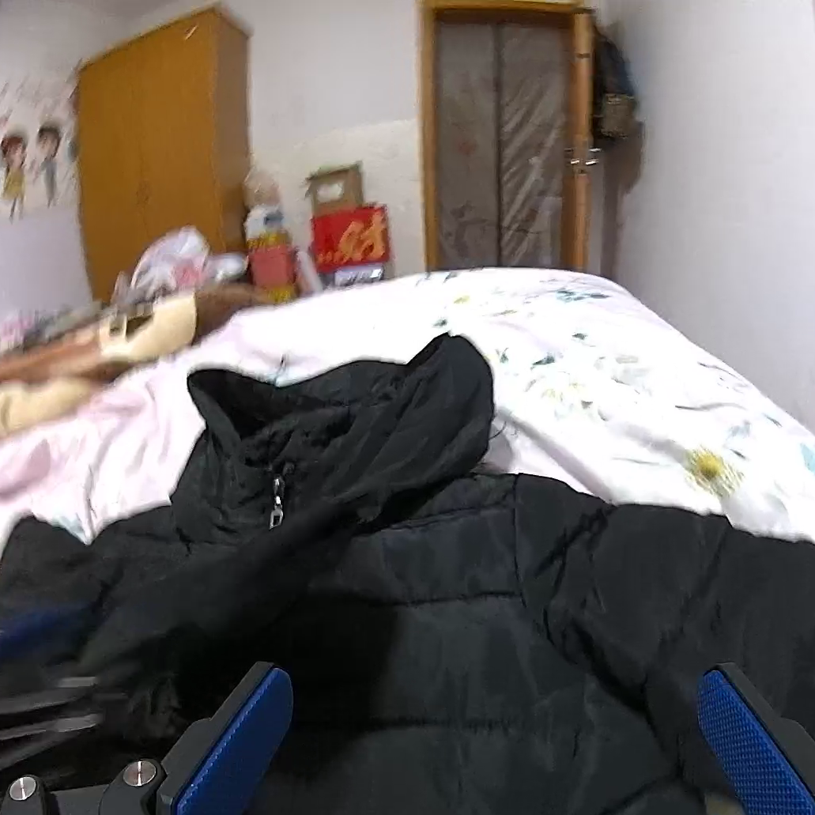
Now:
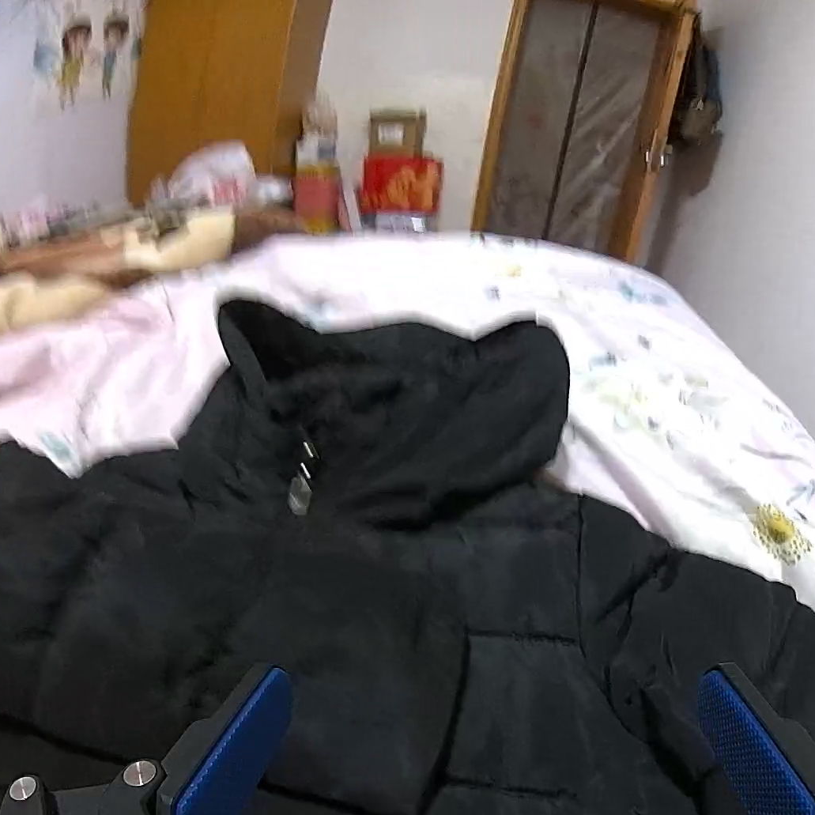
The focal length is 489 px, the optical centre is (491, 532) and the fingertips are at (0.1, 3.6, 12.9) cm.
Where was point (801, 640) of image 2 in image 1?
[736, 561]
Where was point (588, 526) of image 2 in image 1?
[521, 500]
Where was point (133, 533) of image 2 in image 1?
[140, 576]
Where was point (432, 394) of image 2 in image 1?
[376, 417]
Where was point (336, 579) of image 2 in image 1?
[308, 579]
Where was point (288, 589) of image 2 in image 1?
[270, 597]
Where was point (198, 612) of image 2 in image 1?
[198, 629]
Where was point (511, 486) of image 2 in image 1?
[453, 480]
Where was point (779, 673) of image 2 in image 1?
[710, 593]
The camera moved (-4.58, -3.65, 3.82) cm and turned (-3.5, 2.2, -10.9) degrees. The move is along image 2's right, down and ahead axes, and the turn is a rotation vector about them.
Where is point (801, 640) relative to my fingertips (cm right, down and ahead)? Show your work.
Match in image 1: (736, 561)
Lens distortion: too large to triangulate
Estimated depth ~ 23.1 cm
Right of the camera ~ 17.6 cm
Down from the camera ~ 6.1 cm
From the fingertips = (right, down, depth) - fingertips = (17.6, 6.1, 23.1) - (0.1, 3.6, 12.9) = (17.5, 2.5, 10.2) cm
Would closing now pinch that exact spot? no
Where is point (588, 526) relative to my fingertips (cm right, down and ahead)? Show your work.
Match in image 1: (521, 500)
Lens distortion: small
Without the rotation = (521, 500) rotated by (3.5, -2.2, 10.9) degrees = (511, 475)
Parallax in x = 511 - 588 = -77 px
Pixels from centre = 511 - 491 = 20 px
Depth = (focal length * move right - pixels from centre * move ahead) / parallax = (489 * (-4.58) - 20 * 3.82) / (-77) = (-2239.62 - 76.4) / (-77) = -2316.02 / (-77) = 30.1 cm
Right of the camera = (x - centre x) * depth / focal length = (588 - 491) * 30.1 / 489 = 6.0 cm
Down from the camera = (y - centre y) * depth / focal length = (526 - 532) * 30.1 / 489 = -0.4 cm
From the fingertips = (right, down, depth) - fingertips = (6.0, -0.4, 30.1) - (0.1, 3.6, 12.9) = (5.9, -4.0, 17.2) cm
Would closing now pinch that exact spot? no
